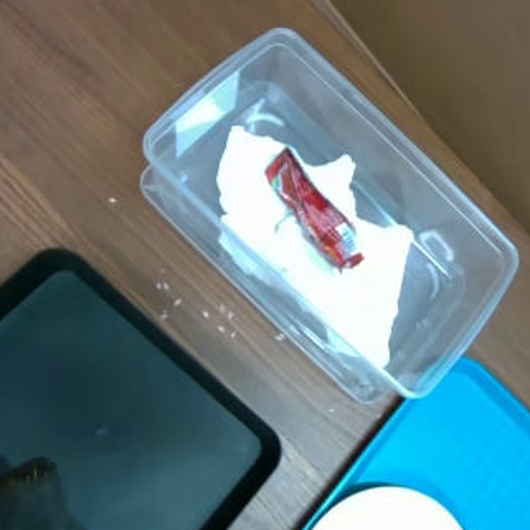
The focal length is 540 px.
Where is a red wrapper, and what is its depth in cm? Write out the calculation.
Location: (327, 225)
Endpoints: (272, 162), (357, 263)
Size in the image = √((357 - 272)² + (263 - 162)²) = 132 px
Physical size ≈ 13.4 cm
Depth = focal length × physical size / size in the image = 540 × 13.4 / 132 = 54.8 cm
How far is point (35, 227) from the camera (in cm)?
48.0
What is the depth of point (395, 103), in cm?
63.1
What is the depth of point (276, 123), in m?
0.564
